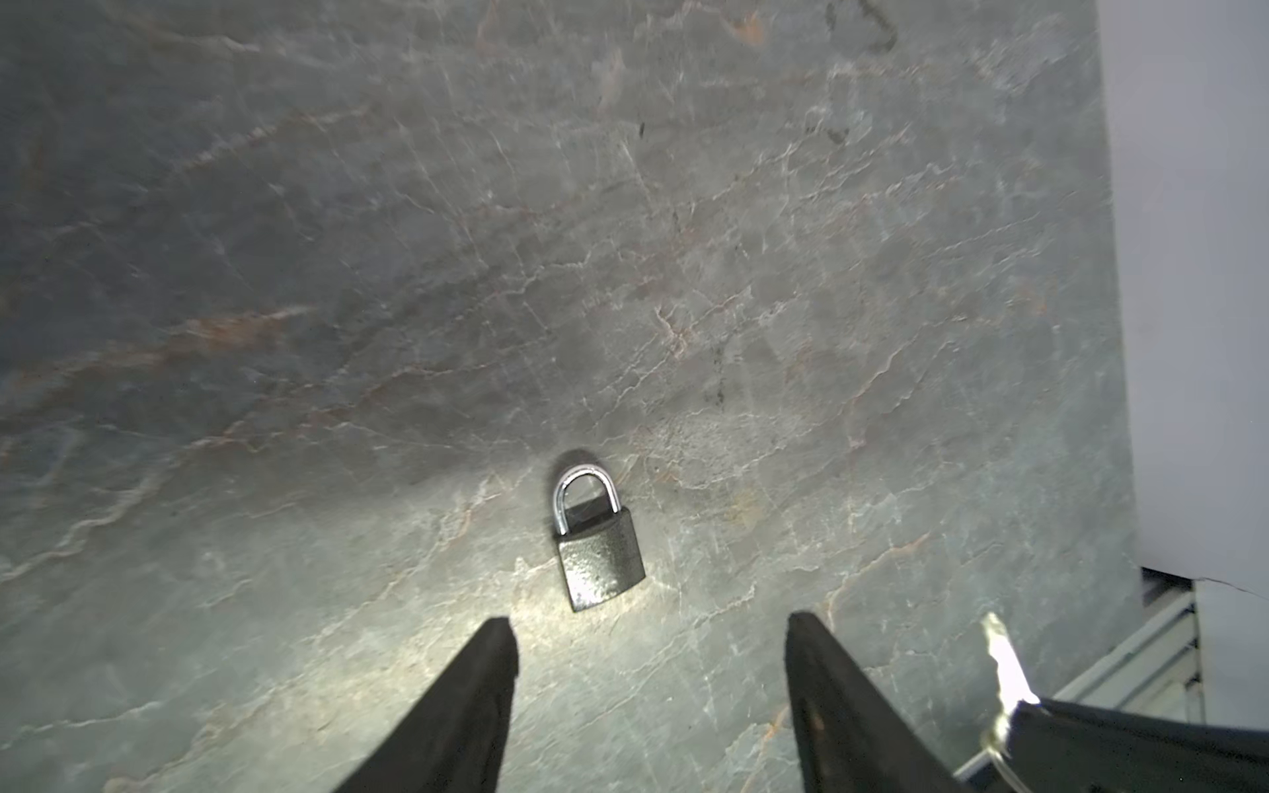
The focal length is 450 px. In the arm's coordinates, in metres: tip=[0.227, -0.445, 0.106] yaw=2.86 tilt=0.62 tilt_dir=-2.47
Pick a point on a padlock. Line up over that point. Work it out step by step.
Padlock: pixel (601, 560)
Spot straight below the gripper: (555, 537)
Error right in the picture ~ 0.017 m
Error up in the picture ~ -0.009 m
Picture right, in the arm's axes = (cos(yaw), sin(yaw)) = (cos(2.86), sin(2.86)) = (-0.961, 0.278)
Picture up, in the arm's axes = (-sin(yaw), cos(yaw)) = (-0.278, -0.961)
Move = error right * picture right + error up * picture up = 0.017 * (-0.961, 0.278) + (-0.009) * (-0.278, -0.961) = (-0.014, 0.013) m
Goal = tip + move = (0.227, -0.445) + (-0.014, 0.013) = (0.213, -0.432) m
Distance to move = sqrt((-0.014)**2 + 0.013**2) = 0.019 m
Already lined up (within 0.02 m)? 0.019 < 0.02, so yes
